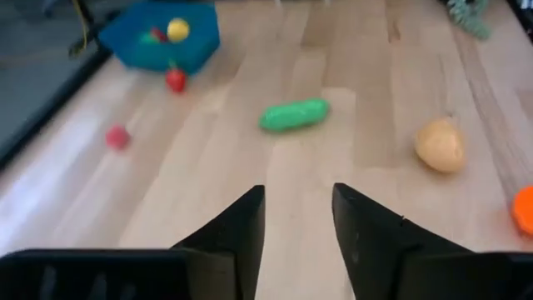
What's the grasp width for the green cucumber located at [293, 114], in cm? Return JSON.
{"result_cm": 3.5}
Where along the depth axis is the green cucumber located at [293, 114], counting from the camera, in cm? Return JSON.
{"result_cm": 32.8}
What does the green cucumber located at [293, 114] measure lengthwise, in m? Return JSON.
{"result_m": 0.088}
